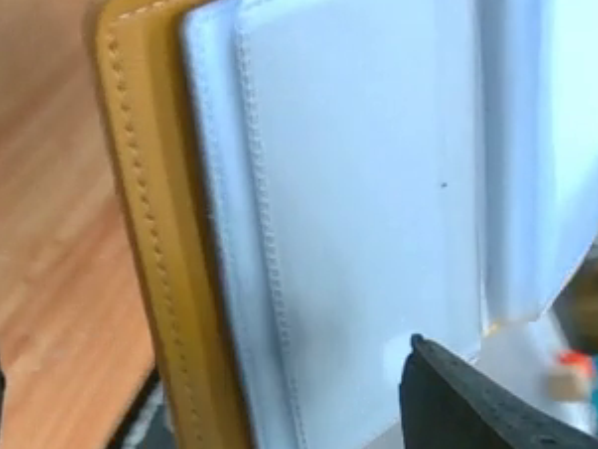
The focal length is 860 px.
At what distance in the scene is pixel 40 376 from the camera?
0.328 metres

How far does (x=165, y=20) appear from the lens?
0.117 m

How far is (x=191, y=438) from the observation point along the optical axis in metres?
0.143

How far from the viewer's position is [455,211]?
0.173 metres

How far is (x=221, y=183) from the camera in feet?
0.417

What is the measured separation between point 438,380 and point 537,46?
7.2 centimetres

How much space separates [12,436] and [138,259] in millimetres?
213

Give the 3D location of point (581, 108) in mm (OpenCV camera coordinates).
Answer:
(58, -24, 187)

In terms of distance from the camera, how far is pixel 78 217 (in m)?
0.366

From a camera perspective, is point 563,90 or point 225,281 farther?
point 563,90

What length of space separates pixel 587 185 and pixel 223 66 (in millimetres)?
110

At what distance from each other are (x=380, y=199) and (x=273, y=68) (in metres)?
0.037

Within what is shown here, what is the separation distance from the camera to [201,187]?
0.422 feet

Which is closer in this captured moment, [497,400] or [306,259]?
[497,400]

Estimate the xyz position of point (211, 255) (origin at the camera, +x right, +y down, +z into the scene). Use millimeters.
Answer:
(-14, 5, 132)

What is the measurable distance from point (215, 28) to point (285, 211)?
0.107 feet

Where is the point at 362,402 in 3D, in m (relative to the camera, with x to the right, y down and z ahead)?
(0.012, 0.034, 0.167)

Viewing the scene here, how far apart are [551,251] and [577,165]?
0.063 ft

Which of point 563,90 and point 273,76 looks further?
point 563,90

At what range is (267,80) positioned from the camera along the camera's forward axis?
0.127 m

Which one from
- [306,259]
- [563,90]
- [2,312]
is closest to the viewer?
[306,259]

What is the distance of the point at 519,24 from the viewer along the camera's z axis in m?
0.163

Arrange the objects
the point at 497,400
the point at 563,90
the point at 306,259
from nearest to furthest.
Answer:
the point at 497,400
the point at 306,259
the point at 563,90
